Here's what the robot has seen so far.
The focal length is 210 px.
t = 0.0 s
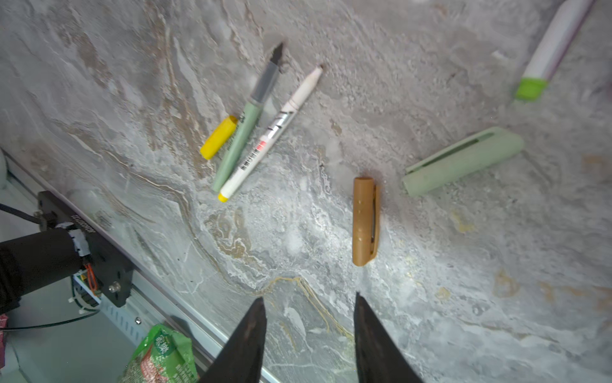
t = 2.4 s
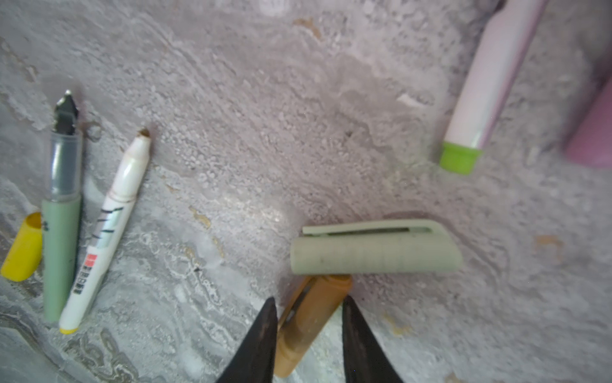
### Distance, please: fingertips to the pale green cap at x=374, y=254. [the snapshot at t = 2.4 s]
1.7 inches.

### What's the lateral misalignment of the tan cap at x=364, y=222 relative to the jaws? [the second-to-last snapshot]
Looks like 1.5 inches right.

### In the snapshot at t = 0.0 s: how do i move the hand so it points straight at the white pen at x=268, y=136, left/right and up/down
Shift it 1.1 inches left and 1.9 inches up.

